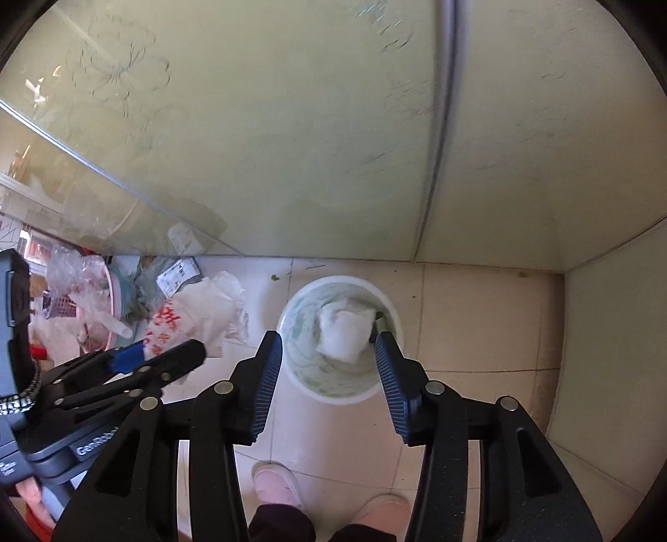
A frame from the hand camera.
For the spot at pixel (294,369) versus the spot at pixel (249,369), the deeper object is the spot at pixel (294,369).
The distance from the camera to the spot at pixel (332,74) comes out to three inches.
Of the spot at pixel (384,359) and the spot at pixel (289,335), the one farther from the camera is the spot at pixel (289,335).
The distance from the camera to the spot at pixel (508,233) minus the distance to the spot at pixel (317,76) comes out to five inches.
The 3D distance between the spot at pixel (317,76) and the spot at pixel (289,335) comes to fourteen inches.
